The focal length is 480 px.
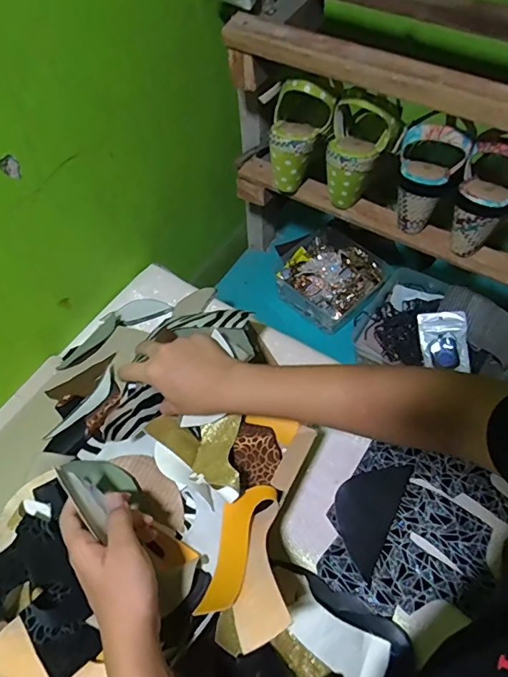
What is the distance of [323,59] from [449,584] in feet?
1.894

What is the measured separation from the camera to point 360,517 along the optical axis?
0.548 meters

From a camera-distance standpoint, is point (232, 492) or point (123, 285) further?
point (123, 285)

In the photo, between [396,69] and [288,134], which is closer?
[396,69]

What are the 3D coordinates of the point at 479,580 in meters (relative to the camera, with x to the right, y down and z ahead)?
(0.244, 0.262, 0.516)

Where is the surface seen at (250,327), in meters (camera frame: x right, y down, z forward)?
(-0.005, -0.015, 0.663)

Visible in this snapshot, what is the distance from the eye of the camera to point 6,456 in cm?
54.3

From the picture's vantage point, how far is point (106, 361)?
23.27 inches

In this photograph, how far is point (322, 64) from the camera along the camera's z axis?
1.677ft

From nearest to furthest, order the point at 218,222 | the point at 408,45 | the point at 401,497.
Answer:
the point at 401,497 < the point at 408,45 < the point at 218,222

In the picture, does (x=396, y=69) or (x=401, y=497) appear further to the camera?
(x=401, y=497)

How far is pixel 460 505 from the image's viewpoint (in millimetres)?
553

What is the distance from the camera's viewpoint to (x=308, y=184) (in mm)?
672

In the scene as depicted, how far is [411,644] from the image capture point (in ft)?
1.593

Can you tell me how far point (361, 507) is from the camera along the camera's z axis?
1.816 ft

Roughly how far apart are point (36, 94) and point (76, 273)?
0.744 ft

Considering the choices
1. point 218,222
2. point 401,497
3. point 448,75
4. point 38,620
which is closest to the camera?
point 38,620

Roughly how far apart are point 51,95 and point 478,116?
42.4cm

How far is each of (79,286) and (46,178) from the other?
16.9cm

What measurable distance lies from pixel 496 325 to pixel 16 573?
75.2cm

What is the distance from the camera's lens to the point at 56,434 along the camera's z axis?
0.523m

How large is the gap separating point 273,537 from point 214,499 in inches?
4.41

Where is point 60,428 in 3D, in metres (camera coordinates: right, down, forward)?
(-0.214, 0.099, 0.528)
